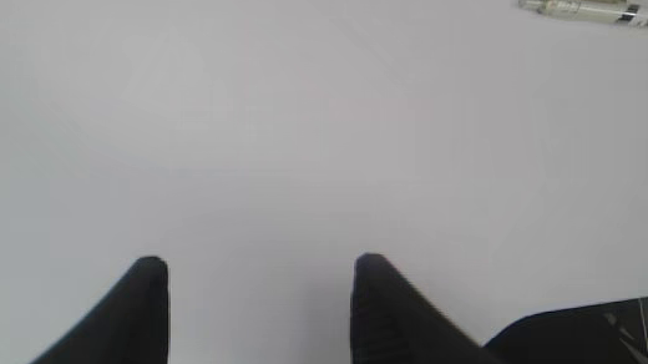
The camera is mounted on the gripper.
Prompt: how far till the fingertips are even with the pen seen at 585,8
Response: 24.4 centimeters

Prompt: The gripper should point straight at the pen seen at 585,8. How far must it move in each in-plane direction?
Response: right by 18.0 centimeters, up by 1.7 centimeters

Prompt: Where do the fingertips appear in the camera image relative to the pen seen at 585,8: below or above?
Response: below

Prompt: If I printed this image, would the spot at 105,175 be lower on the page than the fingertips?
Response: no

